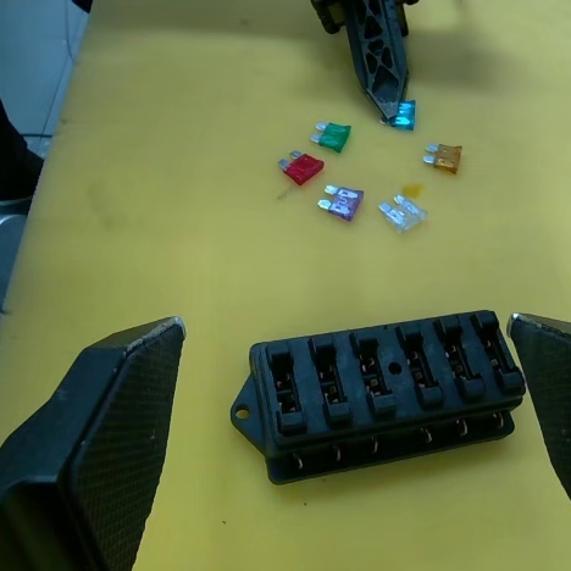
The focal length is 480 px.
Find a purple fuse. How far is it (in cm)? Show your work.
Location: (345, 201)
Edges: (325, 192), (357, 208)
Span in pixels = √((357 - 325)² + (208 - 192)²) = 36 px
Real span ≈ 1.8 cm
Distance = focal length × real span / span in pixels = 480 × 1.8 / 36 = 24.0 cm
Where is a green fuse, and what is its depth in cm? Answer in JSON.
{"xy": [332, 137], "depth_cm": 25.8}
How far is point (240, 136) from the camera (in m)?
0.256
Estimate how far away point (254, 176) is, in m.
0.243
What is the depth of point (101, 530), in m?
0.064
